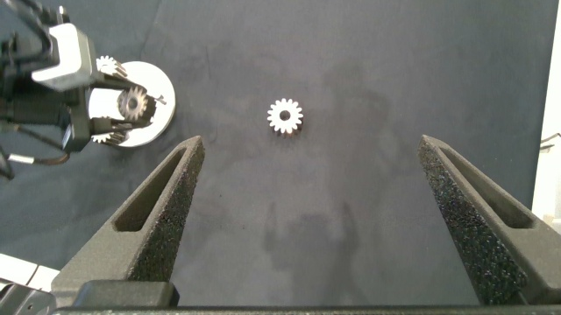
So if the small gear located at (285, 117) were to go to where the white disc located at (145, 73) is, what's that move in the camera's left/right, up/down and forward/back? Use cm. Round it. left by 22, up by 7 and forward by 3
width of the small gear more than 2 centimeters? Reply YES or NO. YES.
